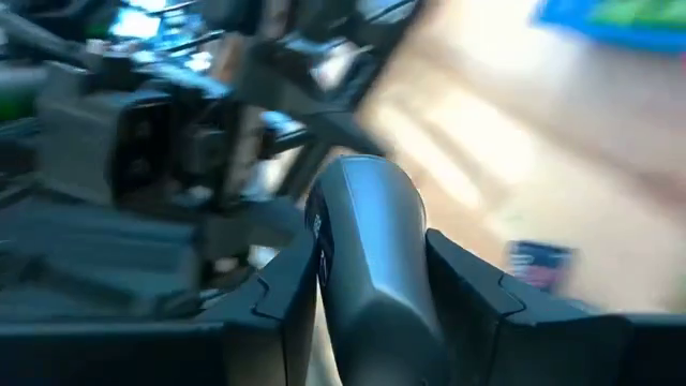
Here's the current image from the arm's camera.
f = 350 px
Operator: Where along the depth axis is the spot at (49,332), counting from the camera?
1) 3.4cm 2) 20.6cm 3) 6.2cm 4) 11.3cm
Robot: 1)
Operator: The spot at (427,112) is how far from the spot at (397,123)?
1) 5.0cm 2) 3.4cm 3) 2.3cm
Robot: 1)
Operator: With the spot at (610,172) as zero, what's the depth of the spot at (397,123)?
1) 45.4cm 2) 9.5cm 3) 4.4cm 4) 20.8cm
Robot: 4)
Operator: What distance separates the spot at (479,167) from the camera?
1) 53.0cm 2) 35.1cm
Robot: 2)
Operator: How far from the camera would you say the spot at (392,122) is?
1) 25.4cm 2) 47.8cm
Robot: 2)
